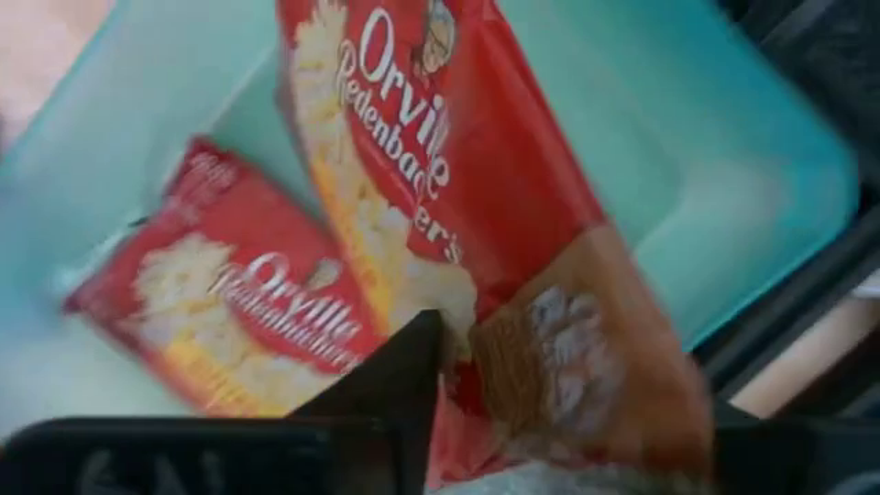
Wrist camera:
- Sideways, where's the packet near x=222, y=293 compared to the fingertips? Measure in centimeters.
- Left 10.8 centimeters
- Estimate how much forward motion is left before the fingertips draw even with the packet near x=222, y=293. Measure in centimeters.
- About 7.9 centimeters
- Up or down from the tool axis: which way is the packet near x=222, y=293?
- Down
